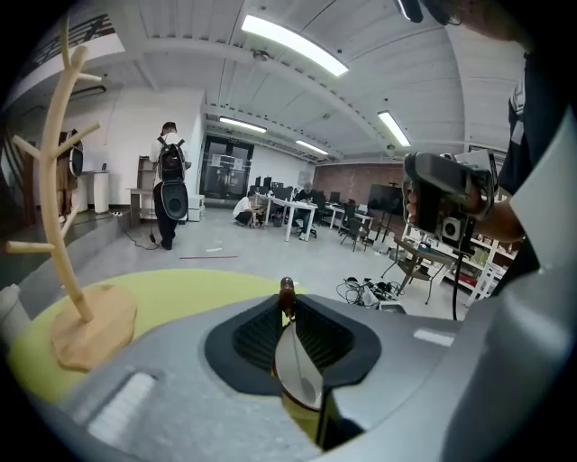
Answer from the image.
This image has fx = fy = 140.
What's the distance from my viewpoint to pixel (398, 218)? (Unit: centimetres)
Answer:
348.2 centimetres
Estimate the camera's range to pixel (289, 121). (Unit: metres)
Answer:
3.474 metres
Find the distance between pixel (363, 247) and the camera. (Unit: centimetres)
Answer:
351.2 centimetres
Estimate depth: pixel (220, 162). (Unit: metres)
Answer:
4.688 metres
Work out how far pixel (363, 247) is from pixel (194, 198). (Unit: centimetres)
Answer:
456.3 centimetres
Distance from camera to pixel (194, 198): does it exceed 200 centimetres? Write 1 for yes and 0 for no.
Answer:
1
